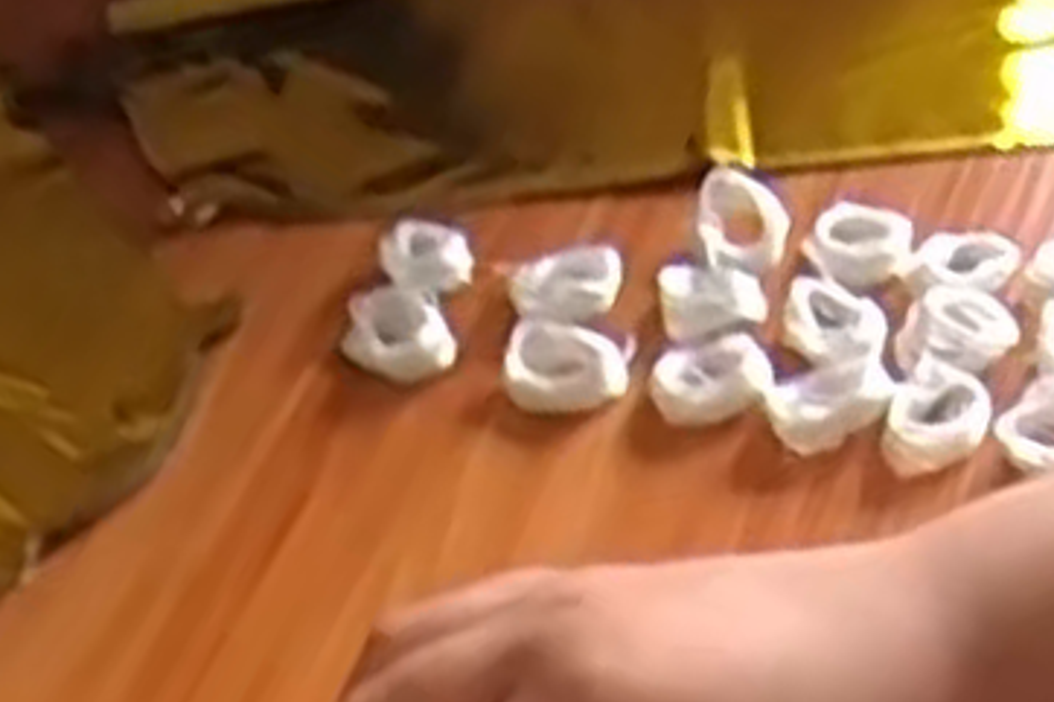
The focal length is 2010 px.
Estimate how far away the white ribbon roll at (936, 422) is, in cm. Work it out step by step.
Edges: (935, 364), (935, 475)
Physical size: about 2.8 cm
Size in the image = 475 - 364 = 111 px
Distance from the camera = focal length * physical size / size in the image = 2010 * 2.8 / 111 = 50.7 cm
